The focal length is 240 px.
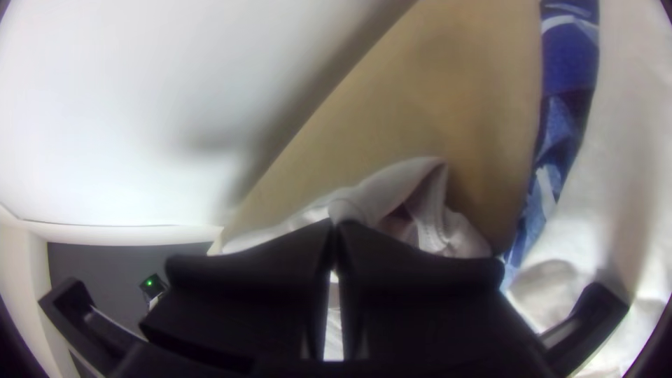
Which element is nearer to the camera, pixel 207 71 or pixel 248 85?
pixel 207 71

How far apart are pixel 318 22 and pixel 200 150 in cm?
41.1

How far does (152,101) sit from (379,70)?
0.402 m

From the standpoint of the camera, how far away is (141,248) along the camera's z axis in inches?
48.51

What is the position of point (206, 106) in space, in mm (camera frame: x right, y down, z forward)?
(-249, -105, 407)

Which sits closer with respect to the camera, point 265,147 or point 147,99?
point 147,99

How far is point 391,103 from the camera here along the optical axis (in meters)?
0.168

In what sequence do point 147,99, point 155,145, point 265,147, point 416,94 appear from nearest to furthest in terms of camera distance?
point 416,94 → point 147,99 → point 155,145 → point 265,147

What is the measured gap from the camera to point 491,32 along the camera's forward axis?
10.8cm

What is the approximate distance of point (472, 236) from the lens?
0.362 ft

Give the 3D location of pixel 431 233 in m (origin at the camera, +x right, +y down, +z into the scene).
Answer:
(0.051, 0.039, 0.117)

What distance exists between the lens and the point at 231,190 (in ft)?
2.640

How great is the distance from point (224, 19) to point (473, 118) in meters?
0.328

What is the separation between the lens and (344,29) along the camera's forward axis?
14.13 inches

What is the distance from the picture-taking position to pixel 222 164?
2.040ft

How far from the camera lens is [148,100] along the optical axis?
12.84 inches

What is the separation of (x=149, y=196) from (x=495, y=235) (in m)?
0.923

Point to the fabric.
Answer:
[399, 185]
